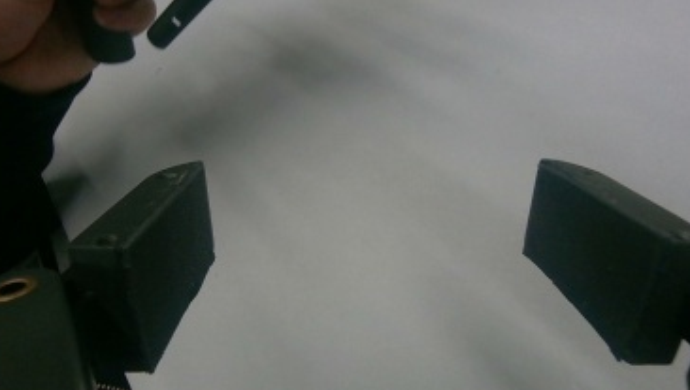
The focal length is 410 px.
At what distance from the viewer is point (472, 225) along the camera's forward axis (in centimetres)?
17.8

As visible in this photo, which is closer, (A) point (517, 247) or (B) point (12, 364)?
(B) point (12, 364)

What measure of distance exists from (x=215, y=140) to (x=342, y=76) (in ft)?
0.311

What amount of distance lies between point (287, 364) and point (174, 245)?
120mm

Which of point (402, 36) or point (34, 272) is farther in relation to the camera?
point (402, 36)

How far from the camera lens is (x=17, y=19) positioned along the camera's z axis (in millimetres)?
201

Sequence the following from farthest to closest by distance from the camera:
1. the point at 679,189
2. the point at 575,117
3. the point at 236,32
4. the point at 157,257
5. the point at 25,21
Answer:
the point at 236,32, the point at 25,21, the point at 575,117, the point at 679,189, the point at 157,257

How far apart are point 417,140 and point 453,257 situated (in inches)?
2.61

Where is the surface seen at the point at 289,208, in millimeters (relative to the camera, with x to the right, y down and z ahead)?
(-30, 7, 222)

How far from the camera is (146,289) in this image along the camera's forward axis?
7.0 centimetres

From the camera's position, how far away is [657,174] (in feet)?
0.523

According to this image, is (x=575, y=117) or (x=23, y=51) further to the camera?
(x=23, y=51)

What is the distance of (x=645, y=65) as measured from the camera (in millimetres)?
184

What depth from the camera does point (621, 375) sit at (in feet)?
0.440

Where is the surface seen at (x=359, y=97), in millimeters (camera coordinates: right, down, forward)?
(8, -58, 243)

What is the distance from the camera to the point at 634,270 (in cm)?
7.2

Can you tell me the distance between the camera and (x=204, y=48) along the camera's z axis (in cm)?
33.8

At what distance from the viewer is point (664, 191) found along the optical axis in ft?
0.510

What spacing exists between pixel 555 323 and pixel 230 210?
0.567 ft

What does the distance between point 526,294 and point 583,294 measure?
0.075m

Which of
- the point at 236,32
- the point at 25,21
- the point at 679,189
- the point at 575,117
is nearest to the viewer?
the point at 679,189

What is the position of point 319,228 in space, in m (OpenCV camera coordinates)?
(-0.013, 0.017, 0.209)

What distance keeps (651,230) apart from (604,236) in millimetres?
11
